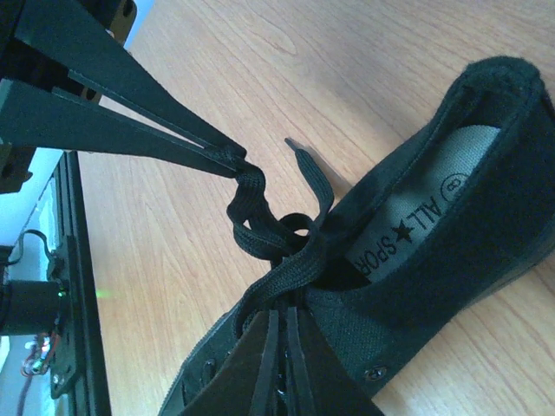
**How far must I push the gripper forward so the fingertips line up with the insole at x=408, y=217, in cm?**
5.8 cm

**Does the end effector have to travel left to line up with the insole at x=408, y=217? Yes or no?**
no

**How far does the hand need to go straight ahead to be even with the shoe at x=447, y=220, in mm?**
17 mm

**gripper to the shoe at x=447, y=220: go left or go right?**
right

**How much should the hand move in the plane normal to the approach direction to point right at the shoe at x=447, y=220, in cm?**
right: 4.8 cm, up: 2.5 cm

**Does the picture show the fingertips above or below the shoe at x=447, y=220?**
below

